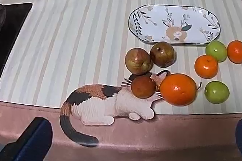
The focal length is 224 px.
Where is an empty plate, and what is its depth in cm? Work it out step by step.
Location: (174, 23)
Opposite edges: (127, 23), (220, 27)
Span in pixels = √((220 - 127)² + (27 - 23)²) = 93 px
Physical span ≈ 28.4 cm
Distance from the camera = focal length × physical span / span in pixels = 224 × 28.4 / 93 = 68.4 cm
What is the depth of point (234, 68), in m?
0.587
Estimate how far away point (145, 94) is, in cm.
51.6
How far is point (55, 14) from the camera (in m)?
0.727
